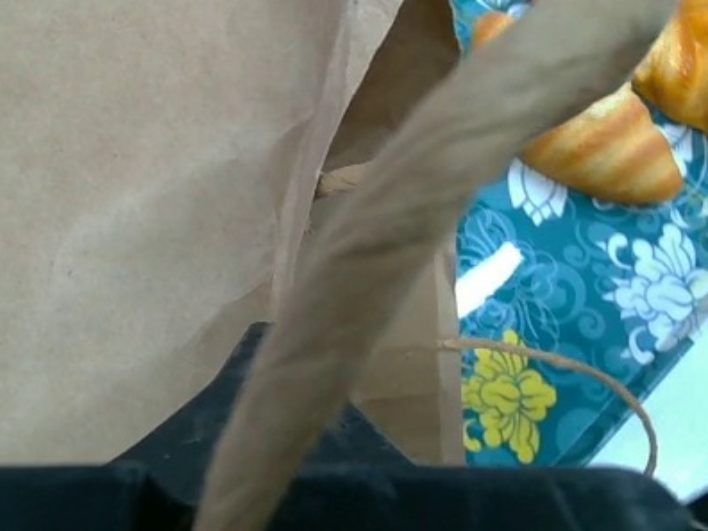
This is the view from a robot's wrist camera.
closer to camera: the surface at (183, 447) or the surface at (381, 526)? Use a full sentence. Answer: Between the surface at (183, 447) and the surface at (381, 526), the one more in the foreground is the surface at (381, 526).
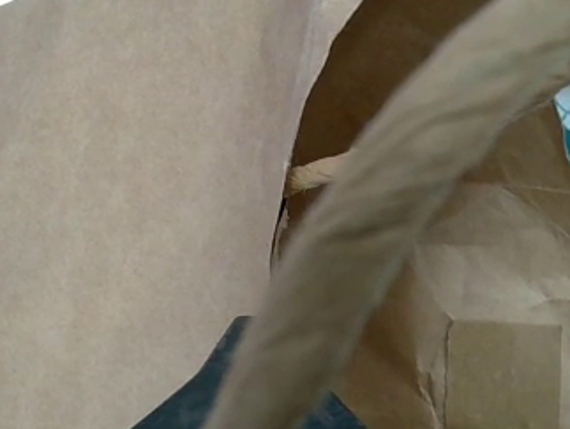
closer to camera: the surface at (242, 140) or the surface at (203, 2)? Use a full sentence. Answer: Between the surface at (242, 140) and the surface at (203, 2), the one more in the foreground is the surface at (242, 140).
